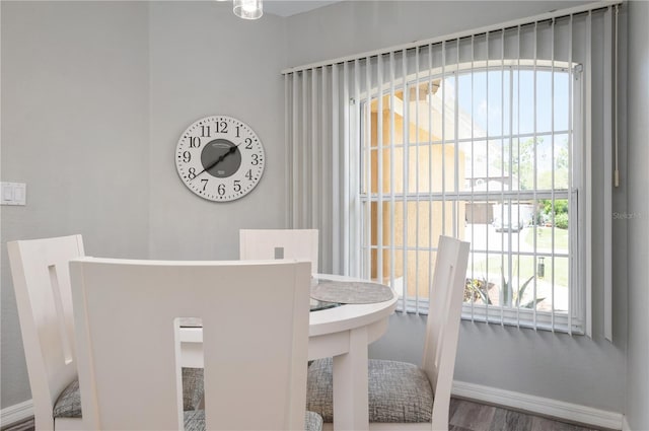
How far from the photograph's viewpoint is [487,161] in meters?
2.46

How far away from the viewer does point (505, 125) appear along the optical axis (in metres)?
2.42

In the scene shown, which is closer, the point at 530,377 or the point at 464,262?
the point at 464,262

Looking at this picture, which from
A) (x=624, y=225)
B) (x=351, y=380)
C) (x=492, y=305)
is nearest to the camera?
(x=351, y=380)

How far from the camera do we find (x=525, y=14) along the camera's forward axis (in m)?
2.41

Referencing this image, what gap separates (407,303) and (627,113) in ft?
5.19

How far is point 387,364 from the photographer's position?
5.30 ft

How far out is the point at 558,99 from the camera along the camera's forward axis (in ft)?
7.52

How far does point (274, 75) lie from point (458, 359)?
2.38 m

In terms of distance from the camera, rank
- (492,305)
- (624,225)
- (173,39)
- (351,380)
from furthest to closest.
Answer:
(173,39)
(492,305)
(624,225)
(351,380)

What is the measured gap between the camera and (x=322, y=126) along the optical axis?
9.93 feet

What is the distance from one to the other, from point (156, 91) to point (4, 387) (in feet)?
6.48

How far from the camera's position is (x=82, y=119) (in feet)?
8.42

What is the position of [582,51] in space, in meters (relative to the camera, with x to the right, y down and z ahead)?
(1.34, -0.86, 2.21)

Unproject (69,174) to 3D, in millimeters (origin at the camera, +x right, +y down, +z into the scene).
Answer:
(-1498, -238, 2496)

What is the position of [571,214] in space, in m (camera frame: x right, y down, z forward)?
(1.31, -0.01, 2.25)

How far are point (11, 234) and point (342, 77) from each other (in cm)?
220

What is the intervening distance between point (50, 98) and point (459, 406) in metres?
2.91

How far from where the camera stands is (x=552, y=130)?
2289 mm

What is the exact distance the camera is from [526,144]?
2.37m

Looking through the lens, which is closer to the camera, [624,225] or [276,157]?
[624,225]

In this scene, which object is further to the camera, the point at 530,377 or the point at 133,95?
the point at 133,95

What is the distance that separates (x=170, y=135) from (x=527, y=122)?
2305 mm
